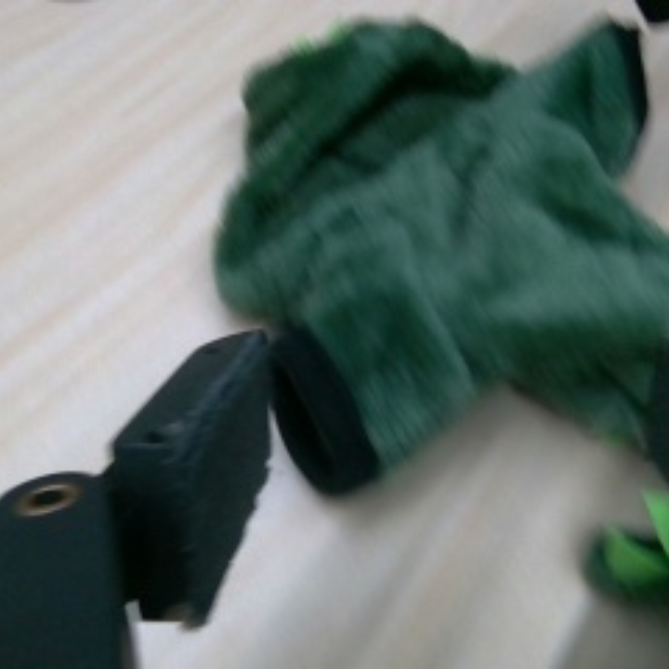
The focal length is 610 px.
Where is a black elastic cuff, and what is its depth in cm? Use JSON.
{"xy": [319, 419], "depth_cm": 16.0}
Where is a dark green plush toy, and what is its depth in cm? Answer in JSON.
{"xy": [439, 241], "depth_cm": 18.2}
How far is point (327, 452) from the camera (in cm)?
16.4
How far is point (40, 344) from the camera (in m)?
0.197
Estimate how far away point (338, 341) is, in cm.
16.6
